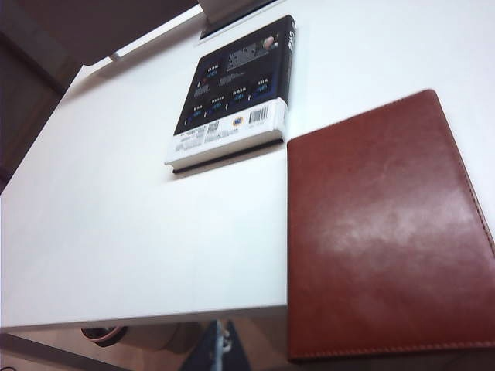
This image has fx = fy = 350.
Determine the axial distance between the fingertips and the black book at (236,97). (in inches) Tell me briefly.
16.1 inches in the pointing direction.

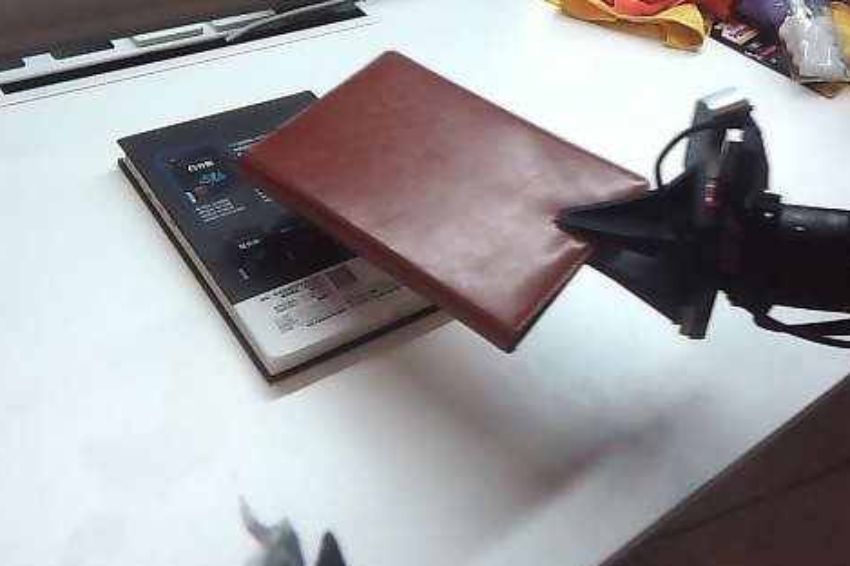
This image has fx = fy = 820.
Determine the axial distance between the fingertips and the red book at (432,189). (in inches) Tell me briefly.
15.9 inches in the pointing direction.

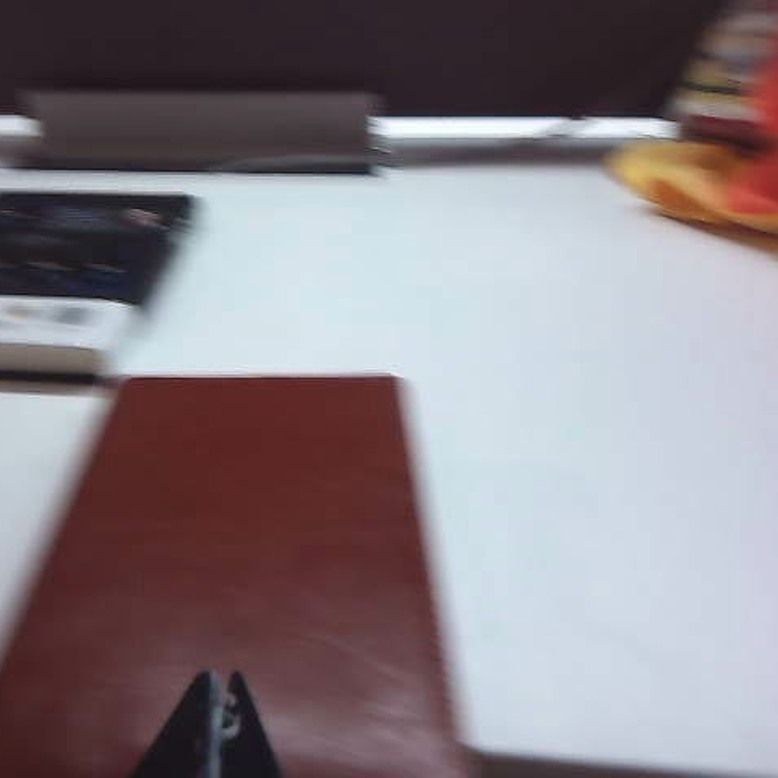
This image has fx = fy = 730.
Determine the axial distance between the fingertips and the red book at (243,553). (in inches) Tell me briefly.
5.3 inches in the pointing direction.

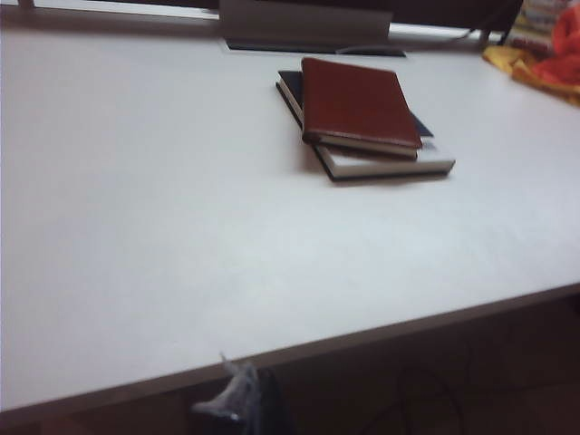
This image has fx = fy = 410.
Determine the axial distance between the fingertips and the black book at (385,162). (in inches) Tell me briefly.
16.2 inches in the pointing direction.

